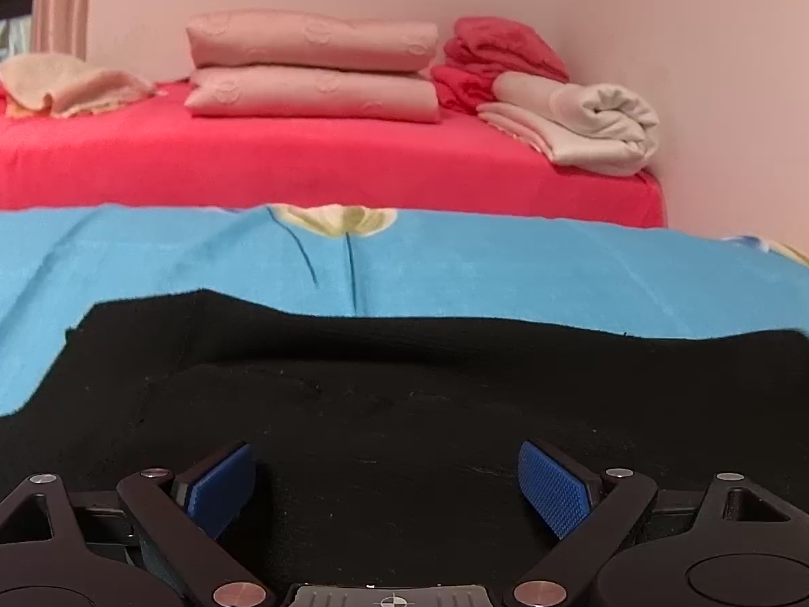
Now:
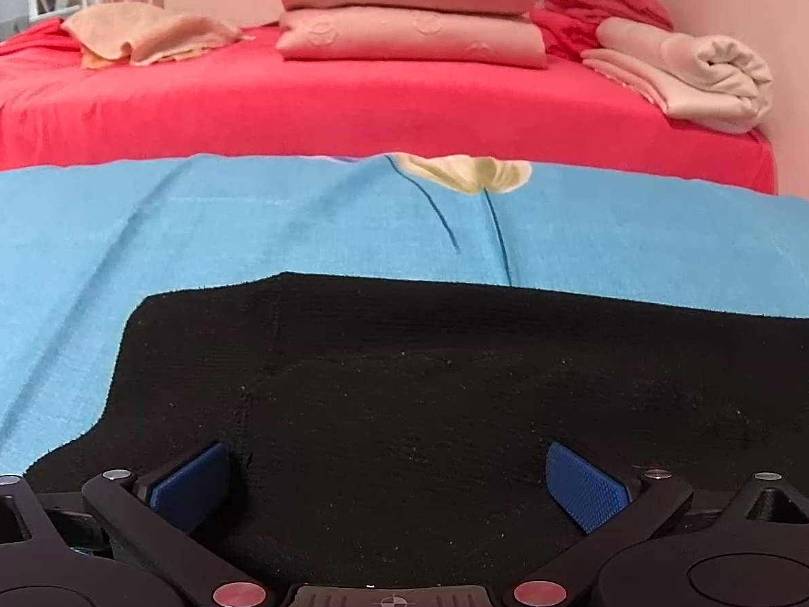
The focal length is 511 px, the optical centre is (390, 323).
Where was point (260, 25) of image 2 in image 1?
[173, 81]
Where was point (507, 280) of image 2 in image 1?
[354, 311]
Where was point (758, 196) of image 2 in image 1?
[620, 230]
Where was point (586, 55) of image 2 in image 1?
[481, 108]
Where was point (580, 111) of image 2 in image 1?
[466, 162]
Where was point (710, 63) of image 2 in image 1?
[596, 111]
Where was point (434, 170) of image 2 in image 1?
[307, 218]
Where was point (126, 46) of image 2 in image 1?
[47, 97]
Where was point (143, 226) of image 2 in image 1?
[55, 266]
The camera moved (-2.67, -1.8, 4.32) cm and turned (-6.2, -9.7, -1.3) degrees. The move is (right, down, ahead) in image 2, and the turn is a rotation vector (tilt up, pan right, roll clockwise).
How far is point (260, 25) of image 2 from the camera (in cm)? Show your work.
Same point in image 1: (173, 81)
Lens distortion: too large to triangulate
Depth by eye ≈ 109.4 cm
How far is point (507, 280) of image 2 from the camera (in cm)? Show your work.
Same point in image 1: (354, 311)
Lens distortion: small
With the camera's turn undone = (354, 311) rotated by (6.2, 9.7, 1.3) degrees = (442, 255)
Disparity in x = 442 - 507 = -65 px
Pixels from centre = 442 - 390 = 52 px
Depth = (focal length * move right - pixels from centre * move ahead) / disparity = (511 * (-2.67) - 52 * 4.32) / (-65) = (-1364.37 - 224.64) / (-65) = -1589.01 / (-65) = 24.4 cm
